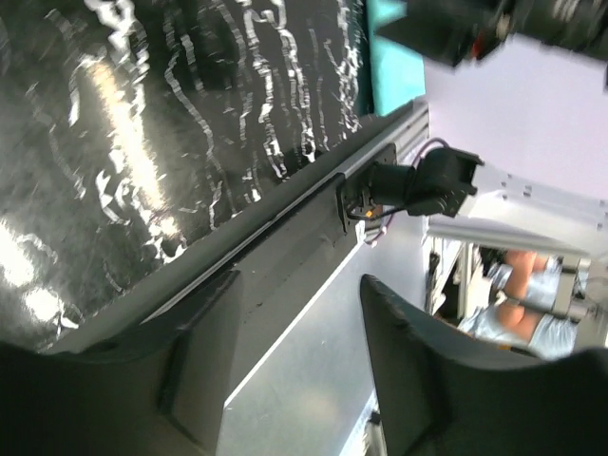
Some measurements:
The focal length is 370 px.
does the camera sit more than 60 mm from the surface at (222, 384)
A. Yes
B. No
A
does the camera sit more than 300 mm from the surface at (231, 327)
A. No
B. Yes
A
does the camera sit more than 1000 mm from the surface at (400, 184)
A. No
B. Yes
A
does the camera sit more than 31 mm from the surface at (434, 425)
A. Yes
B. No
A
